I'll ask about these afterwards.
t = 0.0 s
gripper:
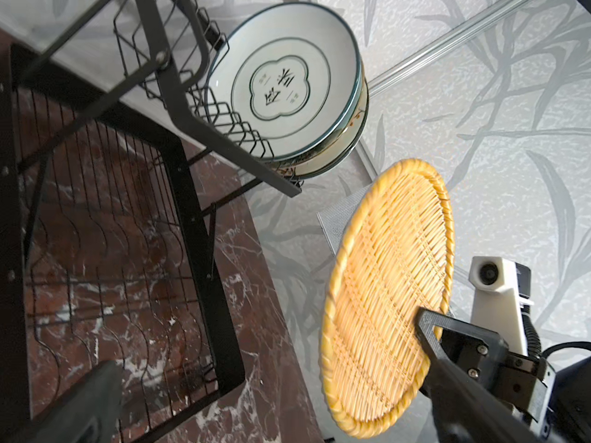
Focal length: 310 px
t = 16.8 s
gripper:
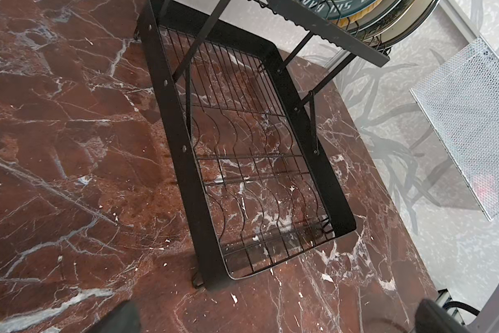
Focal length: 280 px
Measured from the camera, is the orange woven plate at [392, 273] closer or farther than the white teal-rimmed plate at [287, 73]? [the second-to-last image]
closer
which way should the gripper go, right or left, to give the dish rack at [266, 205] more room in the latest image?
right
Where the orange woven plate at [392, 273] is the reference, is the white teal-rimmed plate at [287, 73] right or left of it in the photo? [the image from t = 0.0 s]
left
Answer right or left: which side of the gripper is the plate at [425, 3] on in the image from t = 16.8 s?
right
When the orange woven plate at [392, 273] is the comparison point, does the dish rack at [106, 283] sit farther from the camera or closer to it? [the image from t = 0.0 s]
farther
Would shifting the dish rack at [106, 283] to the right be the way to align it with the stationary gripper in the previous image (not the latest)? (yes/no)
yes
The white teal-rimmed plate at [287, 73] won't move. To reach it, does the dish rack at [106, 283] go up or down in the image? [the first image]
up
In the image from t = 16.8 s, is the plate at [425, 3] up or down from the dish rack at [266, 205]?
up
